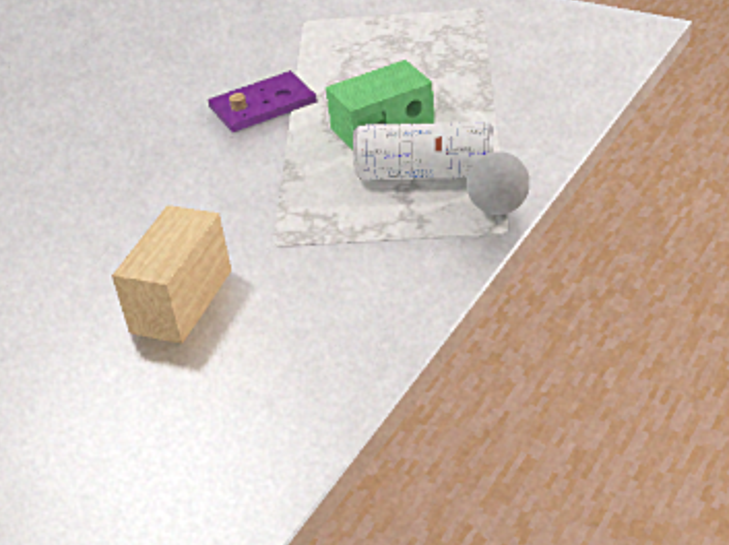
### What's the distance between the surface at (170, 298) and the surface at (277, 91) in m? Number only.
0.390

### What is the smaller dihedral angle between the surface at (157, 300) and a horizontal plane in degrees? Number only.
90

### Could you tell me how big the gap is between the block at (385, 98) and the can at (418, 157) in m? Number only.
0.015

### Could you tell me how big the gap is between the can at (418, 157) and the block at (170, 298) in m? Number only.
0.158

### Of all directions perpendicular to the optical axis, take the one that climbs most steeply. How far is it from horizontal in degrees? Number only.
50

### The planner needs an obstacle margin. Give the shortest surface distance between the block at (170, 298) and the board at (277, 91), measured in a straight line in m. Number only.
0.213

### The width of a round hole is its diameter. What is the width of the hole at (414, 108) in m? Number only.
0.020

